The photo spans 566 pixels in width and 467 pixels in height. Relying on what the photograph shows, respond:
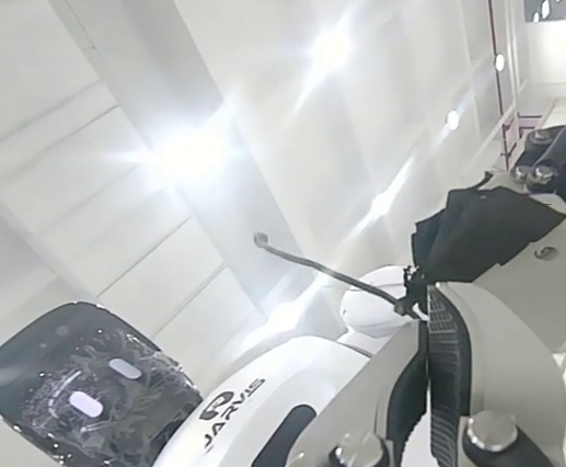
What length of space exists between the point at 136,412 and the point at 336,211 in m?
4.913

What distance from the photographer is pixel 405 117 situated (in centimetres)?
576.3

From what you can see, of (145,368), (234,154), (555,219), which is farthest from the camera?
(234,154)

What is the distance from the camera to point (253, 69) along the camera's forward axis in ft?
15.392

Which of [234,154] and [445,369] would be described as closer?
[445,369]

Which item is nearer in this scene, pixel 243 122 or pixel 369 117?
pixel 243 122

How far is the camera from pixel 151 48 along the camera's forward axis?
14.307ft

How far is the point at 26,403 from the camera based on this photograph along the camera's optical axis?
1.910ft

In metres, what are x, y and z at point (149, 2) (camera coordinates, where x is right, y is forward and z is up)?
(-0.843, 4.280, 1.607)

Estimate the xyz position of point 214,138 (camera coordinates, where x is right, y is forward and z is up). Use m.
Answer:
(-0.503, 4.741, 0.773)

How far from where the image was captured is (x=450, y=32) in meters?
5.897

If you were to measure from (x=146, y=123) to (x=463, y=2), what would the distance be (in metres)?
4.049

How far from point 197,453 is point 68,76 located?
13.252ft

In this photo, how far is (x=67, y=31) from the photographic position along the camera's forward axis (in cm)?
404.1

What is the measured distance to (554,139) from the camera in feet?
0.493

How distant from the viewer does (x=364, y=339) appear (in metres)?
0.553

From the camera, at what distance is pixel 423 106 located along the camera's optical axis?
5.794 m

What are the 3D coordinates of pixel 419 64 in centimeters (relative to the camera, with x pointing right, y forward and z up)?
(161.5, 575.2, 192.9)

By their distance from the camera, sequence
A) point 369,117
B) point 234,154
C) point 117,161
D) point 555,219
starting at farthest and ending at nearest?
point 369,117 → point 234,154 → point 117,161 → point 555,219

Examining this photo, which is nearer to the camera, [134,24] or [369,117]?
[134,24]

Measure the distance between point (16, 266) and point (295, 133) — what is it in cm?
244.0

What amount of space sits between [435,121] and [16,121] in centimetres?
407.6

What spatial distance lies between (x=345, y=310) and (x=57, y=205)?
152.12 inches
